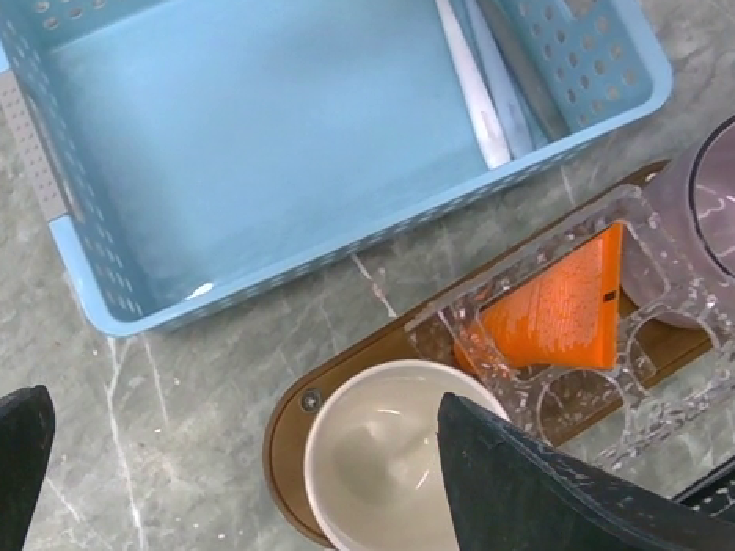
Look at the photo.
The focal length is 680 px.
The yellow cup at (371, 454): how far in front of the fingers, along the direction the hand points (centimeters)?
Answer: The yellow cup at (371, 454) is 9.1 centimeters ahead.
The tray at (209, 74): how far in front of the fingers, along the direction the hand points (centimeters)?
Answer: The tray at (209, 74) is 29.5 centimeters ahead.
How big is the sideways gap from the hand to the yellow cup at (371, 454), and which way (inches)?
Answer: Close to 2.3 inches to the right.
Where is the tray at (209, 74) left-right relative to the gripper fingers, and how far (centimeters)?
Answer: I'd say 3.3 centimeters to the left.
